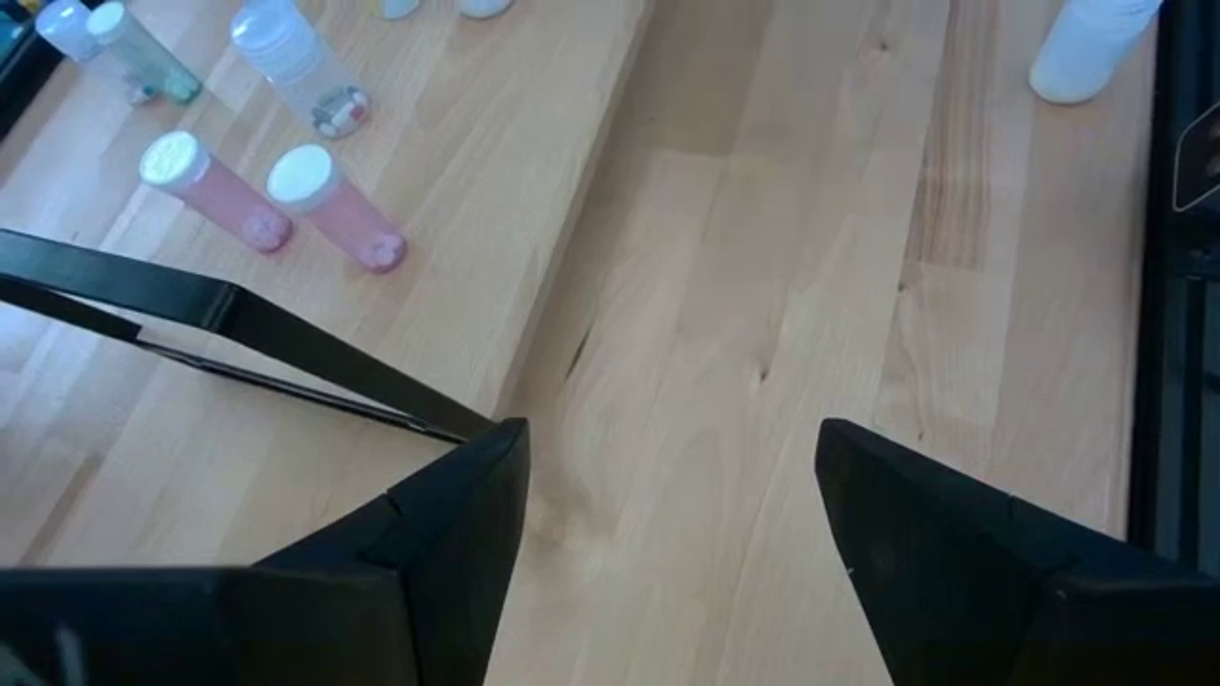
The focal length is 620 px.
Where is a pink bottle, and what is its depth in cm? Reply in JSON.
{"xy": [180, 170], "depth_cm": 24.9}
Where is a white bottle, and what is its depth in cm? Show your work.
Location: (277, 39)
Edges: (277, 89), (325, 45)
Size in the image = sqrt((325 - 277)^2 + (89 - 45)^2) = 65 px
Real size: about 3.1 cm
Depth = focal length * real size / size in the image = 620 * 3.1 / 65 = 29.6 cm
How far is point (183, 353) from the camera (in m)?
0.298
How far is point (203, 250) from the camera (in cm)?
31.5
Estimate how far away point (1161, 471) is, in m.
0.238
